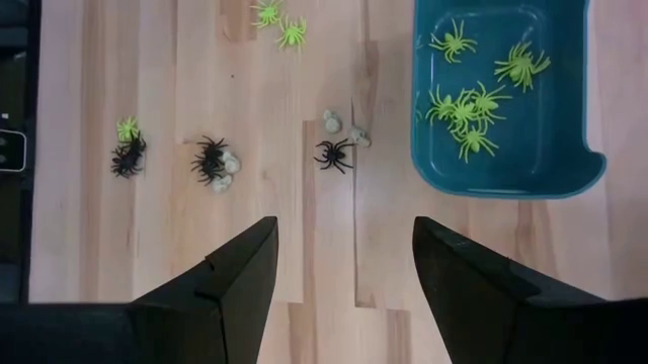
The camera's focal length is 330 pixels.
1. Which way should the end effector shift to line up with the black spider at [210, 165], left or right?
Going by the photo, left.
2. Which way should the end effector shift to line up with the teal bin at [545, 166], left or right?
Going by the photo, right.
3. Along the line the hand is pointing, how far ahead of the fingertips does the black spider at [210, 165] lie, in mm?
I'd say 192 mm.
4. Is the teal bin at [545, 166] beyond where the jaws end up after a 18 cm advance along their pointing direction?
no
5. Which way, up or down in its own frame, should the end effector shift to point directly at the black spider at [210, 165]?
Shift down.
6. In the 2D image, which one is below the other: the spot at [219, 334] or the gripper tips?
In the 2D image, the spot at [219, 334] is below the gripper tips.
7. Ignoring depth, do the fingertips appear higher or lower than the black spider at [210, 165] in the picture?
The fingertips are lower in the picture.
